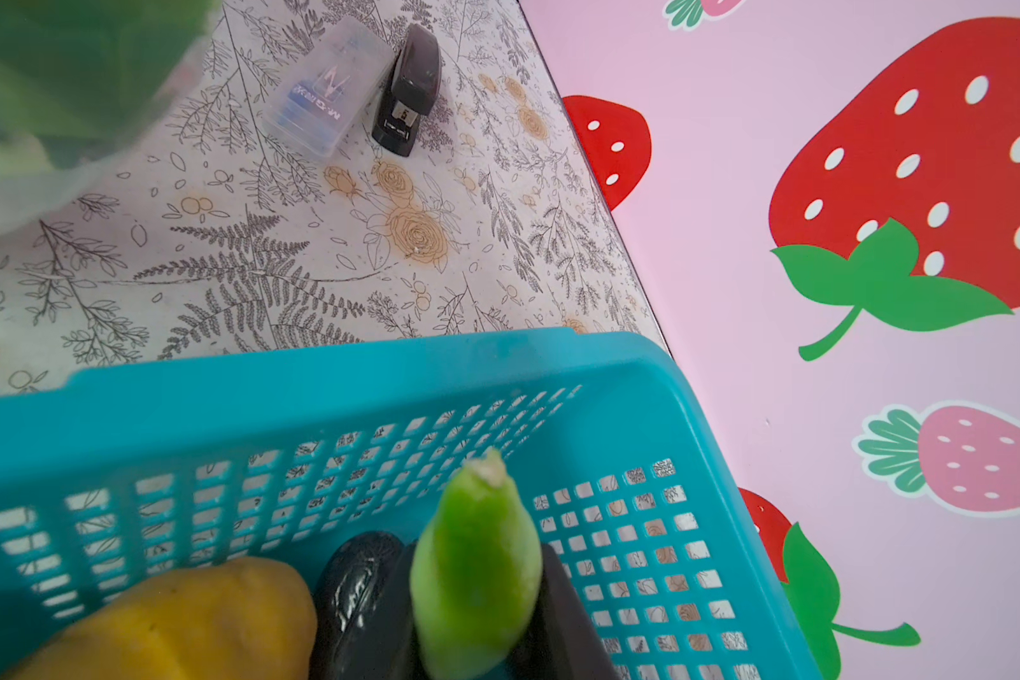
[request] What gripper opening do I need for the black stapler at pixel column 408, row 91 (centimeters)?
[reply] 3.2 cm.
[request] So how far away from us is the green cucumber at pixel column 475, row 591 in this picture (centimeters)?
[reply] 6.7 cm.
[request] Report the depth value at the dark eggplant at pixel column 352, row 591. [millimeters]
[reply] 148 mm.
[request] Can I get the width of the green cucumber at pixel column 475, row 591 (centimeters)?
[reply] 2.3 cm.
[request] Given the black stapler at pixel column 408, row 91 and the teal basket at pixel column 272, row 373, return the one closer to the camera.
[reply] The teal basket.
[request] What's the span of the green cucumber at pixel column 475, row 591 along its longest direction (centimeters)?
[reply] 3.3 cm.
